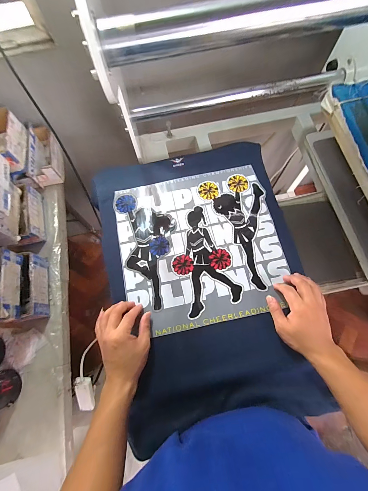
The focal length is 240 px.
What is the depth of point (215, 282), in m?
0.520
